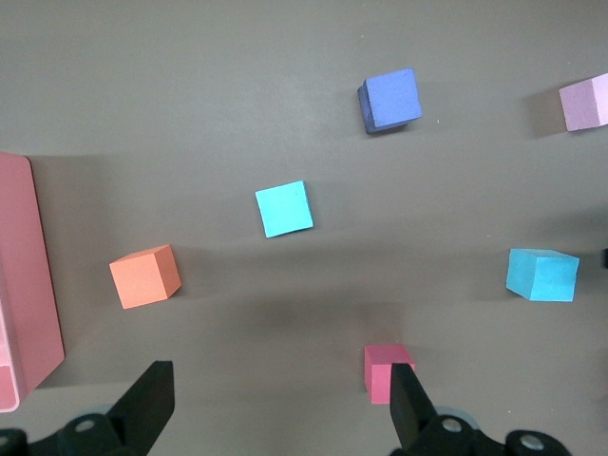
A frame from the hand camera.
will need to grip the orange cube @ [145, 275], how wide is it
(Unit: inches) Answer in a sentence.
Side to side, the width of the orange cube @ [145, 275] is about 3.3 inches.
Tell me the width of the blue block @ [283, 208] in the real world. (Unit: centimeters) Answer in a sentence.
Side to side, the width of the blue block @ [283, 208] is about 6.2 centimeters.
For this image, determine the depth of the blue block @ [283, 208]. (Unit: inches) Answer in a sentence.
The depth of the blue block @ [283, 208] is 18.1 inches.
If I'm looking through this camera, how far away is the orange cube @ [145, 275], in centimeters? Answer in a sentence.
From the viewpoint of this photo, the orange cube @ [145, 275] is 46.5 centimeters away.
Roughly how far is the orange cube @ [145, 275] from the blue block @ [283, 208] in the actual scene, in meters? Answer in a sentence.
The orange cube @ [145, 275] and the blue block @ [283, 208] are 0.195 meters apart.
